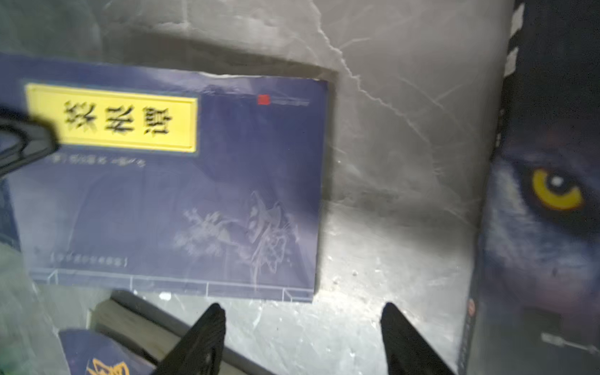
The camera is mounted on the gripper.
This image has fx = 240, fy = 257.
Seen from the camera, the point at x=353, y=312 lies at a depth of 0.157 metres.
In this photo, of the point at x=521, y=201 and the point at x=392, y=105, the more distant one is the point at x=392, y=105.
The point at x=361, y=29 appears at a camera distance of 0.140 metres.
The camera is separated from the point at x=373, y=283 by 0.151 metres.
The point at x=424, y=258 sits 0.141 metres from the camera.
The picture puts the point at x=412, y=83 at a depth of 0.134 metres.
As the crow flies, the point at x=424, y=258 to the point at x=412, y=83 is 0.094 metres.
